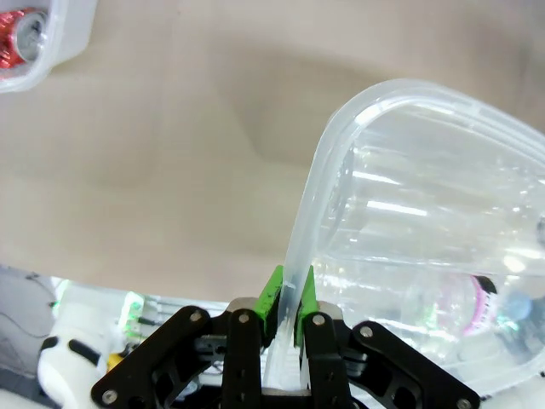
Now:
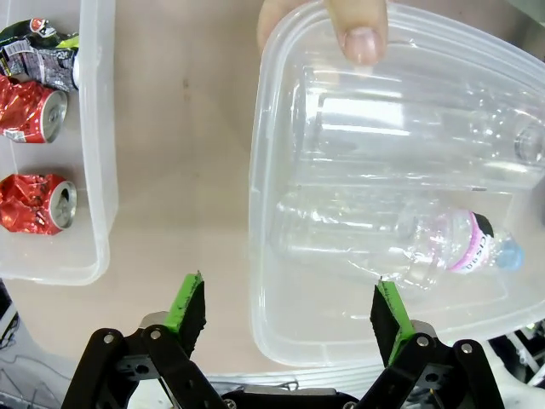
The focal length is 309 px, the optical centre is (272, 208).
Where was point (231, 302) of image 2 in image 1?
[189, 186]
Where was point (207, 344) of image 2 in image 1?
[156, 249]
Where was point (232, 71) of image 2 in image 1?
out of view
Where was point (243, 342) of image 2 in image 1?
[200, 250]
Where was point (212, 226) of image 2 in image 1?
[180, 75]
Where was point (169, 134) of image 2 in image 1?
out of view
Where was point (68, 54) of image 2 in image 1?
out of view
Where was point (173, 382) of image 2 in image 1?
on the gripper
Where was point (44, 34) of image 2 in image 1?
out of view
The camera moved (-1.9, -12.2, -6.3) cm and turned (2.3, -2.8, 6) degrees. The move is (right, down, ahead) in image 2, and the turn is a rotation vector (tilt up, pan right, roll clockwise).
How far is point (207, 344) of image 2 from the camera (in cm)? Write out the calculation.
Match in image 1: (156, 249)
Lens distortion: too large to triangulate
Depth ≈ 41.4 cm
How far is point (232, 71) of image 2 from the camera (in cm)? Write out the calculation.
Match in image 1: out of view, so can't triangulate
Depth ≈ 26.4 cm
